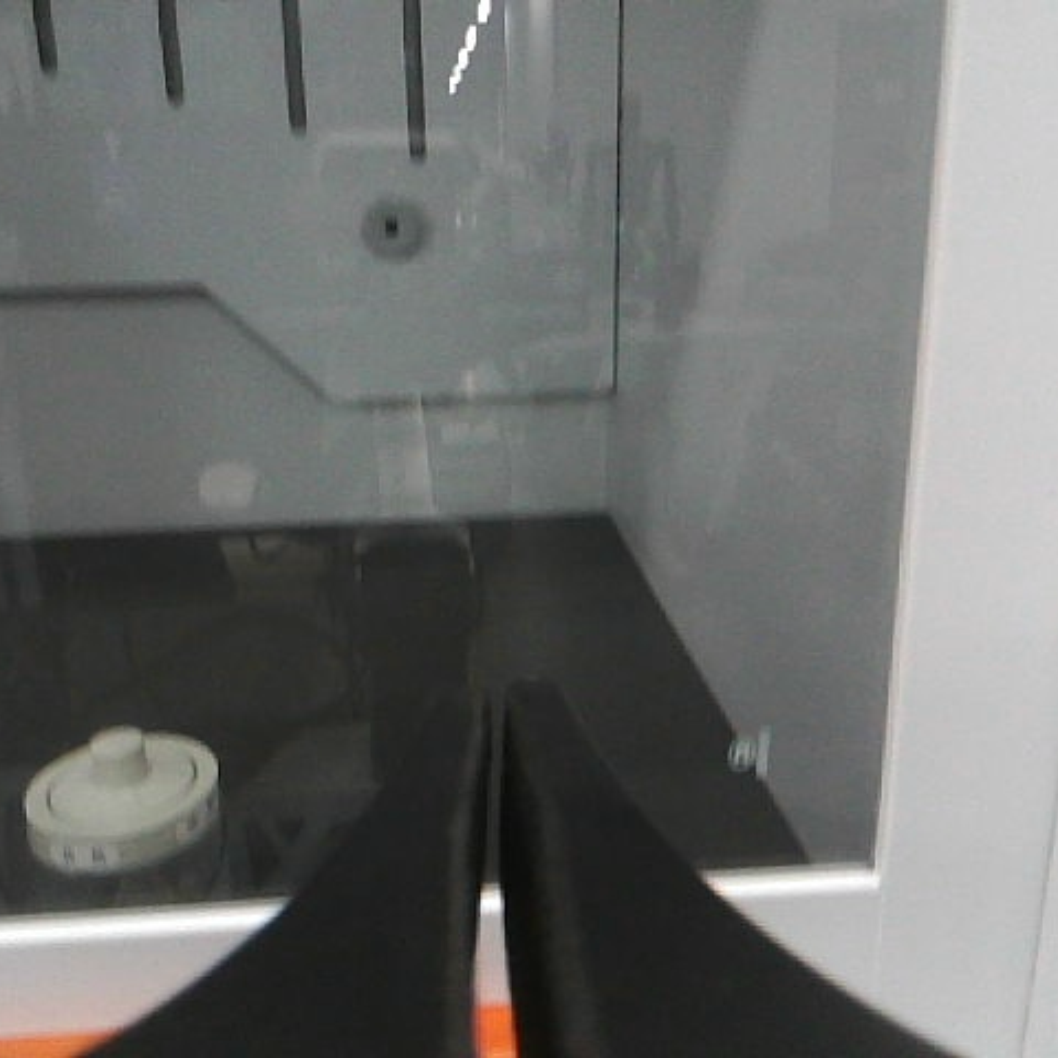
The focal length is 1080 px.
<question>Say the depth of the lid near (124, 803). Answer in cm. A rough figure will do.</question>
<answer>45 centimetres</answer>
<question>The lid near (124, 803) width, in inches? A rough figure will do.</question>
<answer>3 inches</answer>
